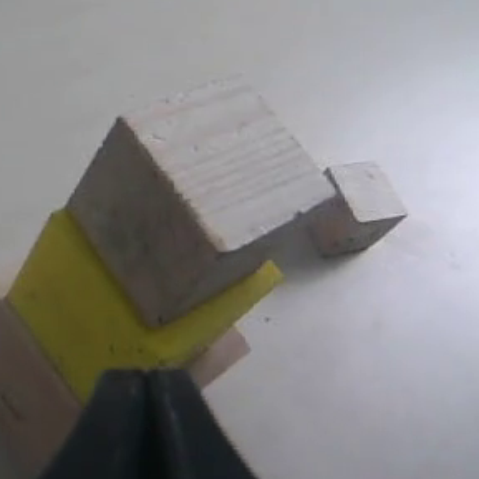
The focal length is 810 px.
- From this photo, how wide is the smallest cube at (352, 221)? Round it.
- 5 cm.
- In this picture, how far from the camera is the smallest cube at (352, 221)? Round it.
- 45 cm.
- Need the closer of the yellow cube at (83, 320) and the small cube at (198, 176) to the camera.
- The small cube.
